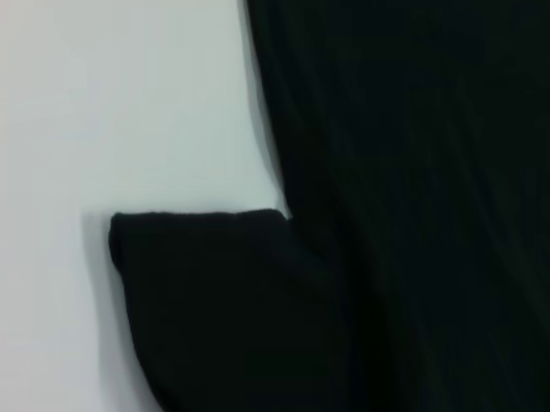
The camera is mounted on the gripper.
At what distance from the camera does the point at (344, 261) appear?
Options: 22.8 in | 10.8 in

10.8 in

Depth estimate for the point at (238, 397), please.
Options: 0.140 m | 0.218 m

0.218 m

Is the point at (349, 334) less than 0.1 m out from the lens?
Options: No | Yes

No

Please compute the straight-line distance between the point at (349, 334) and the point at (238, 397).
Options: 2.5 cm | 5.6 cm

5.6 cm

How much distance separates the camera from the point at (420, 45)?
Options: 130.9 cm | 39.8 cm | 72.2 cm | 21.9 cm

39.8 cm

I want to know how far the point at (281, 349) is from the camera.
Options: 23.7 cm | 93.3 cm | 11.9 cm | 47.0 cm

23.7 cm

